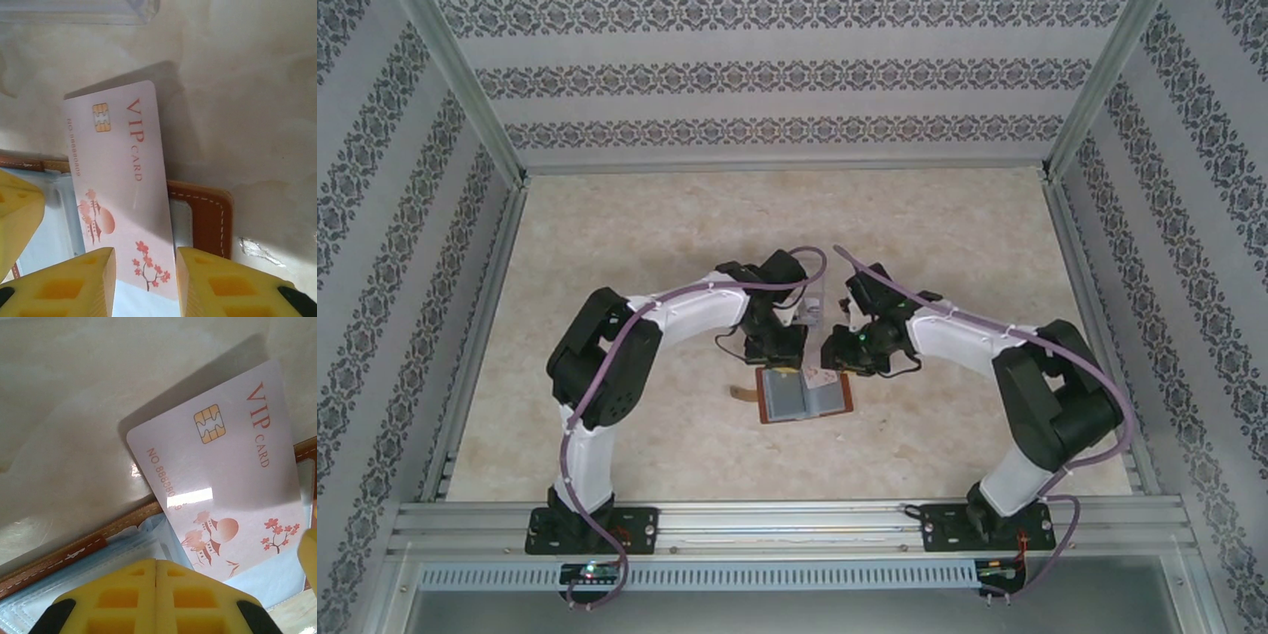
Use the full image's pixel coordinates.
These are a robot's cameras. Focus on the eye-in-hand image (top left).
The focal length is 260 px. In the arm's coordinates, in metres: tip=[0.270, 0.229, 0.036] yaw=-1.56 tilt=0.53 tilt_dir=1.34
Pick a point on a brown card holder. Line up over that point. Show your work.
Brown card holder: pixel (204, 215)
Going straight down, the gripper lands at: (159, 243)
Error right in the picture: about 0.017 m
Error up in the picture: about 0.016 m
Picture right, in the arm's axes = (cos(yaw), sin(yaw)) = (cos(-1.56), sin(-1.56)) = (0.011, -1.000)
Picture up, in the arm's axes = (-sin(yaw), cos(yaw)) = (1.000, 0.011)
Move = error right * picture right + error up * picture up = 0.017 * (0.011, -1.000) + 0.016 * (1.000, 0.011) = (0.016, -0.017) m
Target = tip + move = (0.270, 0.229) + (0.016, -0.017) = (0.286, 0.212) m
Distance to move = sqrt(0.016^2 + (-0.017)^2) = 0.023 m
Lined up before the move (within 0.02 m)? 0.023 >= 0.02, so no
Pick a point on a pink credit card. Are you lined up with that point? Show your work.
Pink credit card: pixel (121, 186)
Going straight down, the gripper lands at: (159, 243)
Error right in the picture: about -0.018 m
Error up in the picture: about 0.020 m
Picture right, in the arm's axes = (cos(yaw), sin(yaw)) = (cos(-1.56), sin(-1.56)) = (0.011, -1.000)
Picture up, in the arm's axes = (-sin(yaw), cos(yaw)) = (1.000, 0.011)
Move = error right * picture right + error up * picture up = -0.018 * (0.011, -1.000) + 0.020 * (1.000, 0.011) = (0.020, 0.018) m
Target = tip + move = (0.270, 0.229) + (0.020, 0.018) = (0.290, 0.247) m
Distance to move = sqrt(0.020^2 + 0.018^2) = 0.027 m
Lined up (within 0.02 m)? 0.027 >= 0.02, so no
